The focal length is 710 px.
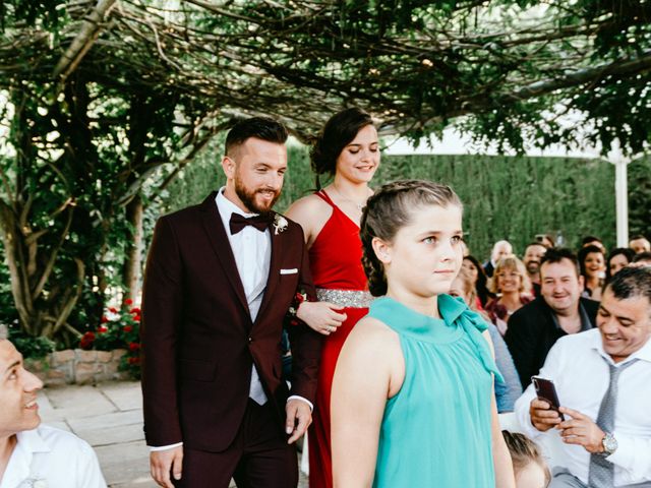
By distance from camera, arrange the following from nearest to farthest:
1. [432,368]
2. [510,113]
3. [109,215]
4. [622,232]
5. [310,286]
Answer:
1. [432,368]
2. [310,286]
3. [510,113]
4. [109,215]
5. [622,232]

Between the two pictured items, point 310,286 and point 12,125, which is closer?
point 310,286

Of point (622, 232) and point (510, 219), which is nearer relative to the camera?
point (622, 232)

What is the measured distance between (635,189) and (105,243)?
404 inches

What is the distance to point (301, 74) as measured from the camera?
19.2ft

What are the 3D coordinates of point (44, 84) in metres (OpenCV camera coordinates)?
(-2.67, -1.51, 6.75)

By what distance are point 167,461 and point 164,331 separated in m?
0.41

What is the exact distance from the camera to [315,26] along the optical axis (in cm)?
466

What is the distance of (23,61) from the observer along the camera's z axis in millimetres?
5578

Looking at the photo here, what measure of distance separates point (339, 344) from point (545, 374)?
995 mm

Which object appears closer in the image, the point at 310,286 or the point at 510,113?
the point at 310,286

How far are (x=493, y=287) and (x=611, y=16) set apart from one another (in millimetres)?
2730

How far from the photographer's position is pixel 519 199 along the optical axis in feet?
46.1

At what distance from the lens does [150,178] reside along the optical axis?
8.34m

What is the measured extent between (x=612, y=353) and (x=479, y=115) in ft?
11.7

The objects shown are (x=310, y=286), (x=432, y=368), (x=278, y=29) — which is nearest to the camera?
(x=432, y=368)

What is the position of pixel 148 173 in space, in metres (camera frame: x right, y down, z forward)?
(-1.92, -0.76, 7.68)

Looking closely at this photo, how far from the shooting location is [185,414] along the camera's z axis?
2.36 meters

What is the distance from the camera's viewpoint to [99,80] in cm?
676

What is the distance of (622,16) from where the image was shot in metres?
4.01

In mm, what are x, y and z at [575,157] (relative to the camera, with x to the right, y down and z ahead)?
(4802, -1672, 13680)

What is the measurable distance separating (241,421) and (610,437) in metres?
1.42

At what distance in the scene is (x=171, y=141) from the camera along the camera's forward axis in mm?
7766
